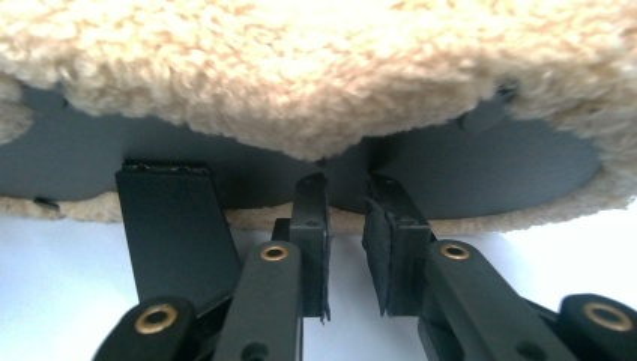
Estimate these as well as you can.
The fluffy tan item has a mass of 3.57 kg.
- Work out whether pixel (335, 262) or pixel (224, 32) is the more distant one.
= pixel (335, 262)
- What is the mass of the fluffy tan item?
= The fluffy tan item has a mass of 3.57 kg.
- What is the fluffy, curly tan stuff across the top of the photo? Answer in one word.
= Fleece
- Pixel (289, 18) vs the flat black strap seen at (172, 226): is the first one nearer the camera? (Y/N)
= Y
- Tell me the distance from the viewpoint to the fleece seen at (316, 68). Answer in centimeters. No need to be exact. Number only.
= 7
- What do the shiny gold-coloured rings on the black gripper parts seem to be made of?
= Metal, perhaps brass
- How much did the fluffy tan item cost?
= I can't tell its price from the photo.
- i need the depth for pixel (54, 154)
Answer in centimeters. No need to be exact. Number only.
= 11
